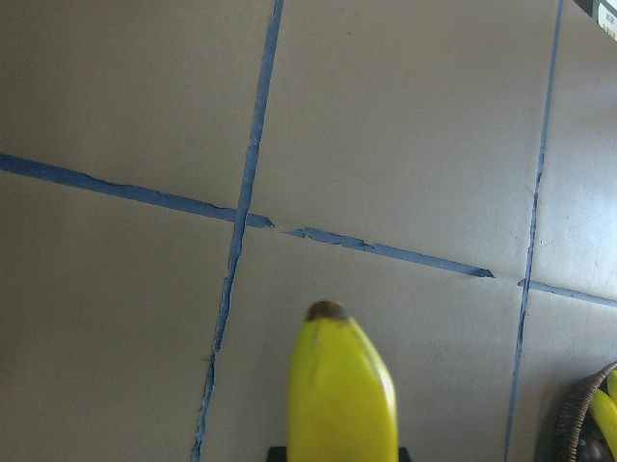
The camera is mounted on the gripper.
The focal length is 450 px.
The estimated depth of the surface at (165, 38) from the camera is 316 mm.
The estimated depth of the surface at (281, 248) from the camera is 369 mm.
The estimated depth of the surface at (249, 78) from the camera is 351 mm.
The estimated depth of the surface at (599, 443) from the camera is 565 mm.
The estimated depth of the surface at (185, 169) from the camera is 325 mm.
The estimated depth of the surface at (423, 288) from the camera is 461 mm.
